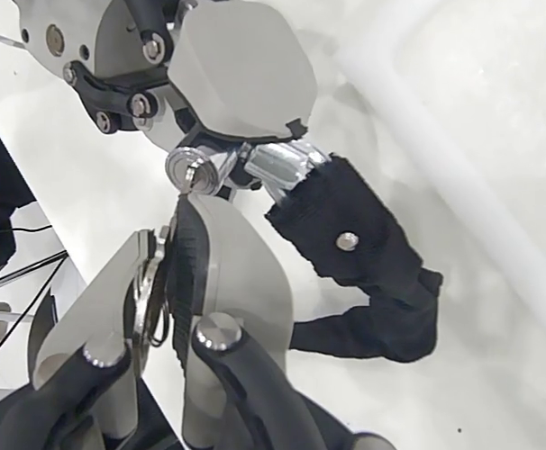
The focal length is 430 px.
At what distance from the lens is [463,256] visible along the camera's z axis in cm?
23.9

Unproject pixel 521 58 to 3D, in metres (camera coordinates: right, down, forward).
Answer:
(0.095, -0.065, 0.186)

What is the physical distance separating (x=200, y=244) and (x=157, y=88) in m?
0.077

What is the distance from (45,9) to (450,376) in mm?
263

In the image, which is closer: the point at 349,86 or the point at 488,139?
the point at 488,139

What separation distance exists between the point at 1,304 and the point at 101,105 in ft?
3.177

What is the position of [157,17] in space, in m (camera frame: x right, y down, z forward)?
(-0.035, -0.063, 0.126)

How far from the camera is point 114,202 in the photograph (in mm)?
338

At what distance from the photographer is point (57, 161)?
1.193 feet

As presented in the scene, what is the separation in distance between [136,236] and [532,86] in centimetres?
16.6

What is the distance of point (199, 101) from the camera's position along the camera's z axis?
0.124 meters

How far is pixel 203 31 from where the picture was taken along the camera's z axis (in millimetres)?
121

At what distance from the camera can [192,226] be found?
0.108m

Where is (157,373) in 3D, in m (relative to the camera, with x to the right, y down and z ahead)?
(-0.098, 0.125, 0.345)

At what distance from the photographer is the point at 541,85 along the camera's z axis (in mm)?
185

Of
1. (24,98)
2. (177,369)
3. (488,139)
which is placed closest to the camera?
(488,139)

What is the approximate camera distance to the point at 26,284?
960 mm

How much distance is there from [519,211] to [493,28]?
74 millimetres

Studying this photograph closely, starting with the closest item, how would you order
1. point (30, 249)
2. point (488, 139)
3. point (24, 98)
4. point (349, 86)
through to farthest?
point (488, 139) < point (349, 86) < point (24, 98) < point (30, 249)

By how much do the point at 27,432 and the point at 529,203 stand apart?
19.7 cm

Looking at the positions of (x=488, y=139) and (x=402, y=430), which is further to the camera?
(x=402, y=430)

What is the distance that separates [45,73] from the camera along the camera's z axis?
35.4 centimetres

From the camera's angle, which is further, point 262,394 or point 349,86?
point 349,86
